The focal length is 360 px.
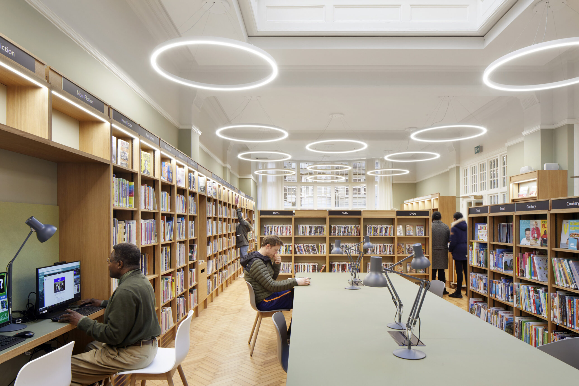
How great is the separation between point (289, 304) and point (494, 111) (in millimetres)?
7750

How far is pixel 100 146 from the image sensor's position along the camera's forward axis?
3.00 metres

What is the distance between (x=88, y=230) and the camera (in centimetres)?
298

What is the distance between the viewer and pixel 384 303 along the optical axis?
3.19 m

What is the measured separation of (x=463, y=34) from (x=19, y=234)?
6.38 m

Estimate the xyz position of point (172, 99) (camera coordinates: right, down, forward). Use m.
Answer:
(-2.10, -1.67, 6.38)

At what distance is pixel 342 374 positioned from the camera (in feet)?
5.73

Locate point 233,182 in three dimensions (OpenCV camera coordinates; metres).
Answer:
(-2.11, -0.40, 13.29)

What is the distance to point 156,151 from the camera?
13.5 feet

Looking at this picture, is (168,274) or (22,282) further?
(168,274)

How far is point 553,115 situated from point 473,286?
3.95m

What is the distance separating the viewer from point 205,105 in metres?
8.16

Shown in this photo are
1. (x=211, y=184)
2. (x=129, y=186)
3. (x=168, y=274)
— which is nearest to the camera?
(x=129, y=186)

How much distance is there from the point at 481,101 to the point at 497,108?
493 millimetres

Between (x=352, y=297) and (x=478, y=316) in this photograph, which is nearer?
(x=352, y=297)

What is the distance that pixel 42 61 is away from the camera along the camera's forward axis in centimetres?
224

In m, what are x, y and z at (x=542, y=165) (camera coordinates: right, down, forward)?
(4.81, -0.53, 6.77)

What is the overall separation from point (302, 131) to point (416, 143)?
4550 millimetres

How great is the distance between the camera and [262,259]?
13.3ft

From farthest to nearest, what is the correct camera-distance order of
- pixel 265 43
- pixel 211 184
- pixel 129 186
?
pixel 211 184 > pixel 265 43 > pixel 129 186

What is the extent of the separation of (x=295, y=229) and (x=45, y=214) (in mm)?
5136

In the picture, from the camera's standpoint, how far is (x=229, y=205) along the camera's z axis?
9328mm

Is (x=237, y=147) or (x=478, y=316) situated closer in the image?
(x=478, y=316)
